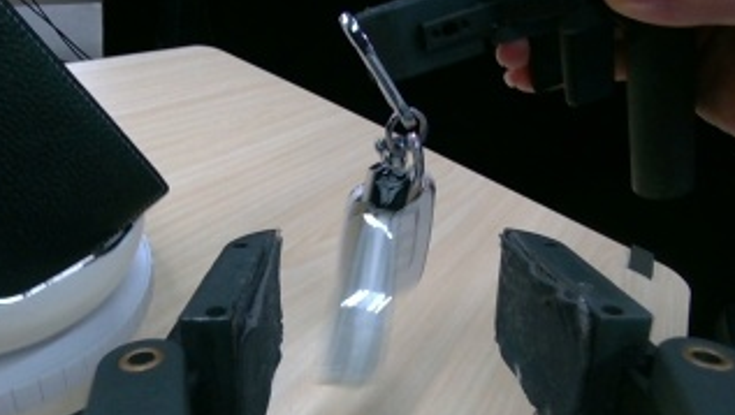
Distance of the surface at <457, 249> from the lens in centimetres? A rough figure will do. 39
Distance of the surface at <564, 332> from the lens in centimetres? A rough figure will do. 8
Distance of the surface at <594, 195> from the lens in centimetres? A rough figure will do. 80
